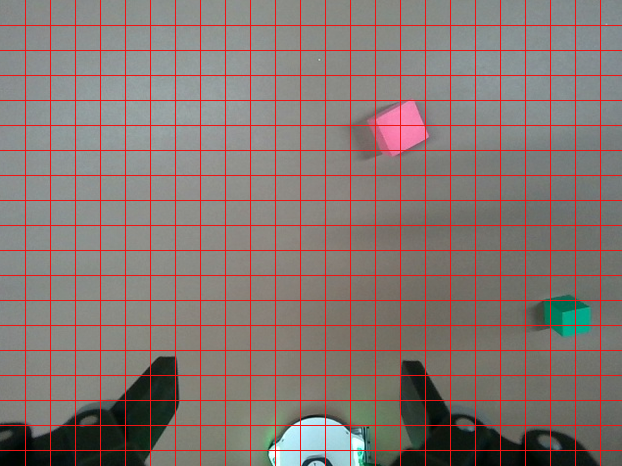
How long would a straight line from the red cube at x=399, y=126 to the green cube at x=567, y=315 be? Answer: Just about 0.441 metres.
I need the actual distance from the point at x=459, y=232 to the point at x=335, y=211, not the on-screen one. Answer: That's roughly 0.217 metres.
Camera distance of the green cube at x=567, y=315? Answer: About 0.639 metres from the camera.
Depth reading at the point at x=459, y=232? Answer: The depth is 0.644 metres.
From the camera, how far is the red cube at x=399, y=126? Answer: I'd estimate 0.535 metres.
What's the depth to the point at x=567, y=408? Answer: Looks like 0.755 metres.
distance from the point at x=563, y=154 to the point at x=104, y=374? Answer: About 0.886 metres apart.
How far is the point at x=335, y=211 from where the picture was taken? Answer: About 0.626 metres from the camera.
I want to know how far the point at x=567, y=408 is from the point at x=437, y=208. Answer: Just about 0.520 metres.
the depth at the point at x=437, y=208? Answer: 0.631 metres.
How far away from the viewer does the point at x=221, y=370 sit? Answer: Its depth is about 0.697 metres.
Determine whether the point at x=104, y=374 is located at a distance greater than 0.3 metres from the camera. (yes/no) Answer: Yes
